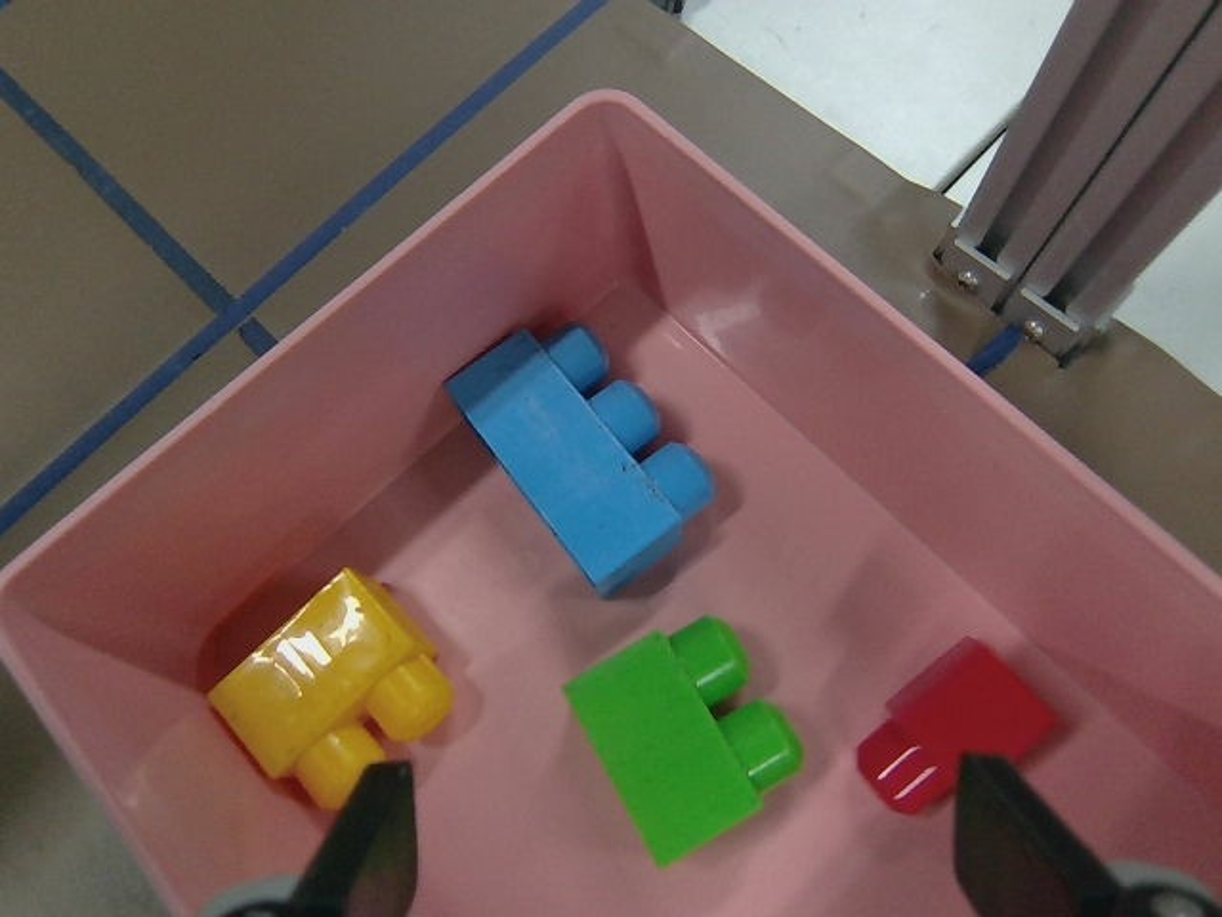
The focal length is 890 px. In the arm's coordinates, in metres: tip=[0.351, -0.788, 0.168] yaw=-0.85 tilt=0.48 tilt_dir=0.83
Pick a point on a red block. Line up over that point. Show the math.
Red block: at (955, 723)
Going straight down, the gripper lands at: (680, 788)
Offset right in the picture ≈ 0.090 m
Offset up in the picture ≈ 0.019 m
Picture right, in the arm's axes = (cos(yaw), sin(yaw)) = (cos(-0.85), sin(-0.85)) = (0.660, -0.751)
Picture up, in the arm's axes = (-sin(yaw), cos(yaw)) = (0.751, 0.660)
Move = offset right * picture right + offset up * picture up = 0.090 * (0.660, -0.751) + 0.019 * (0.751, 0.660) = (0.074, -0.055) m
Target = tip + move = (0.351, -0.788) + (0.074, -0.055) = (0.425, -0.843) m
Distance to move = sqrt(0.074^2 + (-0.055)^2) = 0.092 m
Already lined up (within 0.02 m)? 0.092 >= 0.02, so no
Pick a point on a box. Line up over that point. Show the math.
Box: at (631, 115)
Going straight down, the gripper lands at: (680, 788)
Offset right in the picture ≈ -0.007 m
Offset up in the picture ≈ 0.198 m
Picture right, in the arm's axes = (cos(yaw), sin(yaw)) = (cos(-0.85), sin(-0.85)) = (0.660, -0.751)
Picture up, in the arm's axes = (-sin(yaw), cos(yaw)) = (0.751, 0.660)
Move = offset right * picture right + offset up * picture up = -0.007 * (0.660, -0.751) + 0.198 * (0.751, 0.660) = (0.144, 0.136) m
Target = tip + move = (0.351, -0.788) + (0.144, 0.136) = (0.495, -0.652) m
Distance to move = sqrt(0.144^2 + 0.136^2) = 0.198 m
Already lined up (within 0.02 m)? 0.198 >= 0.02, so no
